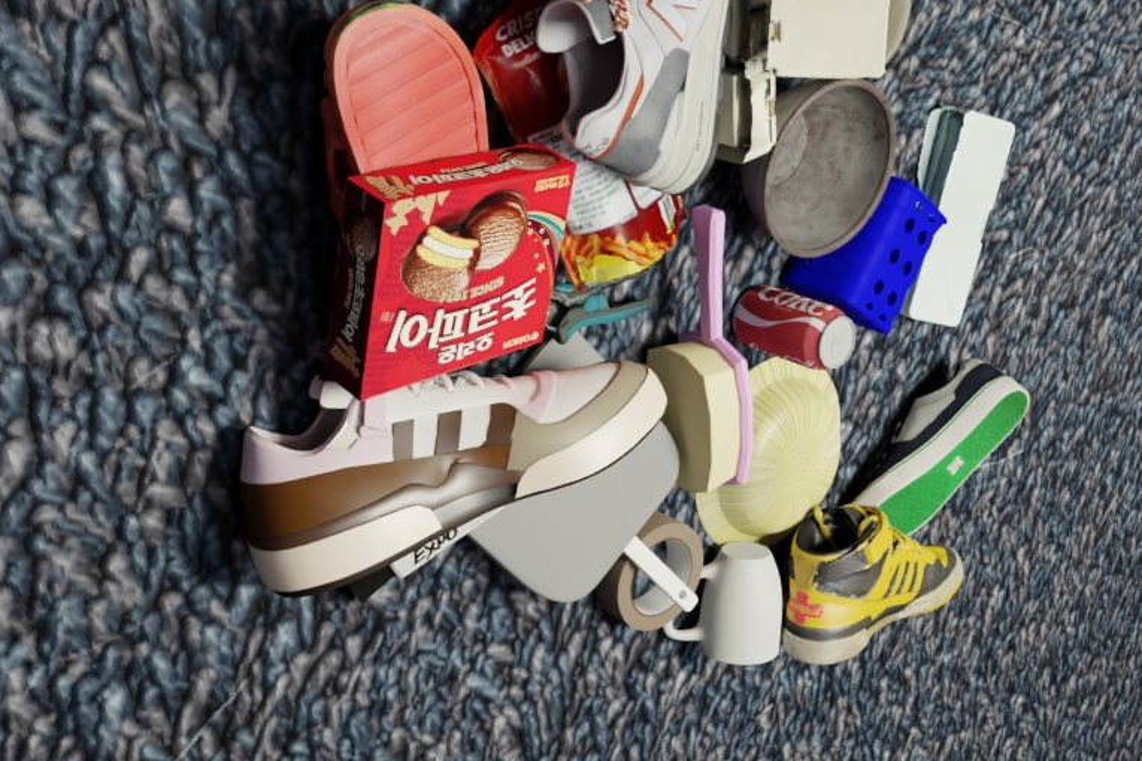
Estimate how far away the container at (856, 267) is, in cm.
116.9
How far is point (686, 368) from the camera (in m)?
1.031
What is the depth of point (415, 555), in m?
0.930
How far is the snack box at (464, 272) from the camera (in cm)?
85.6
